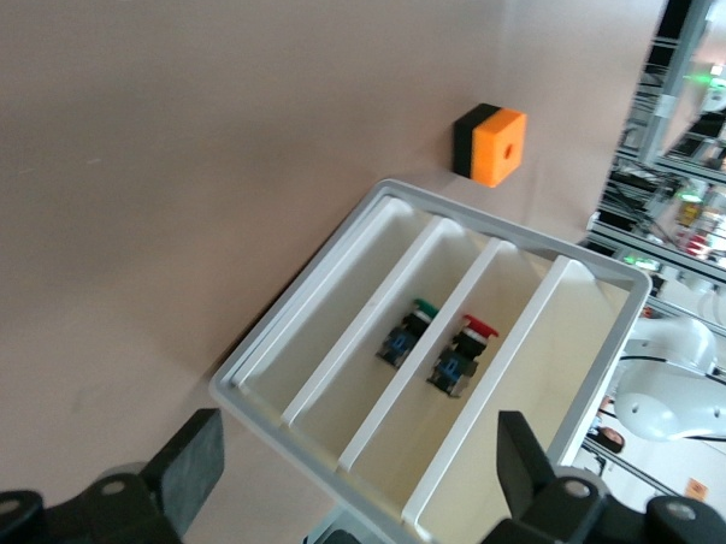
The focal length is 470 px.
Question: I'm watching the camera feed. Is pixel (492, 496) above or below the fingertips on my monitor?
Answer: below

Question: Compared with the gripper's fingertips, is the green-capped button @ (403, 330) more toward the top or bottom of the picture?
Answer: top

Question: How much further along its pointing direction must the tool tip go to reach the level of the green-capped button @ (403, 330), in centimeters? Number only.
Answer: 33.5

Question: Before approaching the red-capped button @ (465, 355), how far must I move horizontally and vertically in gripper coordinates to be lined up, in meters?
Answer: 0.084 to the right, 0.055 down

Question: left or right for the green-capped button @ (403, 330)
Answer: right

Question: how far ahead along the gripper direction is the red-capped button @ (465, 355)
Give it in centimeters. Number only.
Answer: 28.5

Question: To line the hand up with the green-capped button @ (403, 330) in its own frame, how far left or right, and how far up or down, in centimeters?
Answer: 2.6 to the right, 4.3 down

